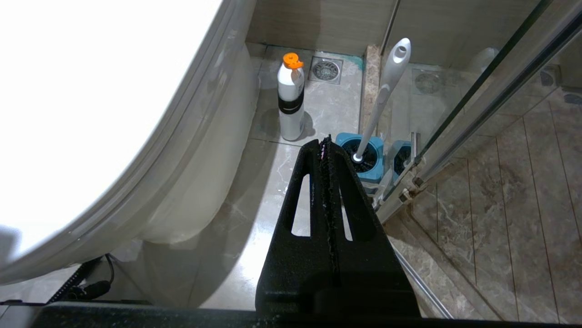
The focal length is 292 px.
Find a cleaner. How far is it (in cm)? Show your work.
Position in the image: (291, 102)
Edges: (278, 96), (304, 96)
Size in the image = 304 - 278 = 26 px
Physical size ≈ 5.9 cm
Depth = focal length × physical size / size in the image = 292 × 5.9 / 26 = 66.3 cm
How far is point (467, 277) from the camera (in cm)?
62.5
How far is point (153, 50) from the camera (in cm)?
34.8
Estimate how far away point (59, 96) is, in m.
0.324
